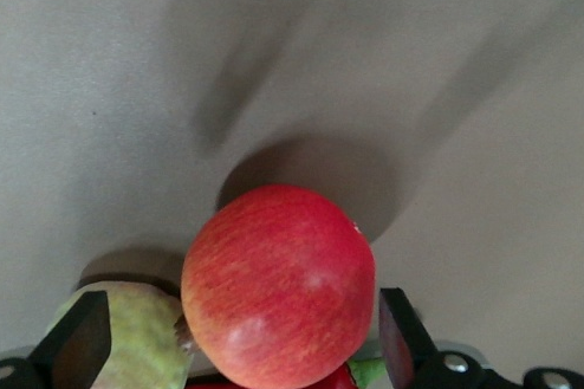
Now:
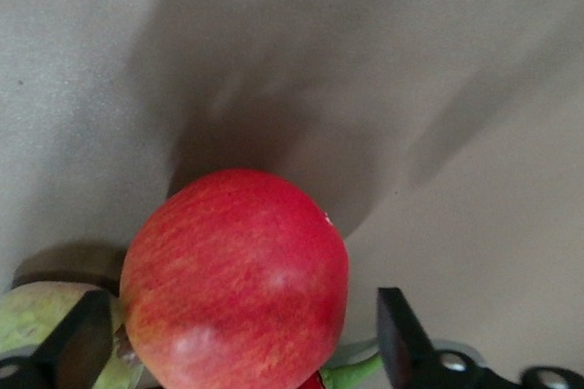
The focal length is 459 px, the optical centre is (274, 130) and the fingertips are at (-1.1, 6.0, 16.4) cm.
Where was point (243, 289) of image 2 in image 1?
[288, 288]
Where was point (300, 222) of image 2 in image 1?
[334, 232]
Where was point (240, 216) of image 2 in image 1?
[284, 227]
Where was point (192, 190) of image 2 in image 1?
[241, 204]
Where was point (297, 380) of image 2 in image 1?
[333, 365]
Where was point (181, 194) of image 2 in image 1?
[231, 207]
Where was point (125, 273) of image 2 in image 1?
[187, 274]
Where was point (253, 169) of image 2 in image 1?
[292, 185]
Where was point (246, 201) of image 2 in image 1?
[288, 214]
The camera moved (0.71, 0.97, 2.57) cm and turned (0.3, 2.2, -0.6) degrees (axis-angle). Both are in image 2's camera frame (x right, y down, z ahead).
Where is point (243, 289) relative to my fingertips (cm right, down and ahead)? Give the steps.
In image 1: (288, 288)
Lens distortion: small
Without the rotation = (288, 288) rotated by (-0.3, -2.2, 0.6) degrees = (269, 291)
Parallax in x = 269 − 243 = 26 px
Pixels from centre = 269 − 274 = -5 px
Depth = (focal length × move right − pixels from centre × move ahead) / parallax = (459 × 0.71 − (-5) × 2.57) / 26 = (325.89 − (-12.85)) / 26 = 338.74 / 26 = 13.0 cm
Right of the camera = (x − centre x) × depth / focal length = (243 − 274) × 13.0 / 459 = -0.9 cm
Down from the camera = (y − centre y) × depth / focal length = (289 − 130) × 13.0 / 459 = 4.5 cm
From the fingertips = (right, down, depth) − fingertips = (-0.9, 4.5, 13.0) − (-1.1, 6.0, 16.4) = (0.2, -1.5, -3.4) cm
Is that point where the fingertips would close? no
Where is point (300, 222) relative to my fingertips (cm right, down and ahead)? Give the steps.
In image 1: (334, 232)
Lens distortion: small
Without the rotation = (334, 232) rotated by (-0.3, -2.2, 0.6) degrees = (315, 235)
Parallax in x = 315 − 300 = 15 px
Pixels from centre = 315 − 274 = 41 px
Depth = (focal length × move right − pixels from centre × move ahead) / parallax = (459 × 0.71 − 41 × 2.57) / 15 = (325.89 − 105.37) / 15 = 220.52 / 15 = 14.7 cm
Right of the camera = (x − centre x) × depth / focal length = (300 − 274) × 14.7 / 459 = 0.8 cm
Down from the camera = (y − centre y) × depth / focal length = (222 − 130) × 14.7 / 459 = 2.9 cm
From the fingertips = (right, down, depth) − fingertips = (0.8, 2.9, 14.7) − (-1.1, 6.0, 16.4) = (1.9, -3.1, -1.7) cm
Is that point where the fingertips would close? no
